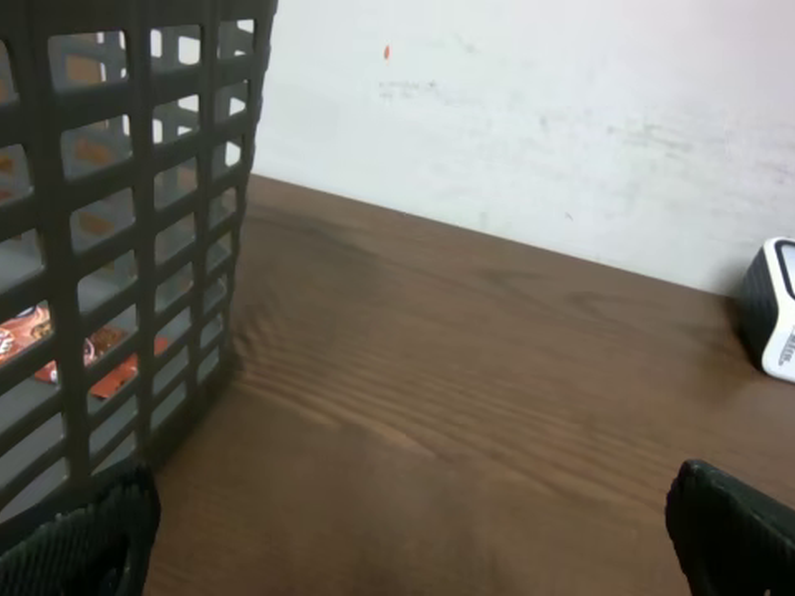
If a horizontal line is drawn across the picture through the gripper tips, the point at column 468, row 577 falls below it.
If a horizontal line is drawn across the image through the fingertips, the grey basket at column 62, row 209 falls above it.
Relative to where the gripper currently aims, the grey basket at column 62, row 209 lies 9 cm to the left and 3 cm up.
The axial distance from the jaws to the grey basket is 7 cm.
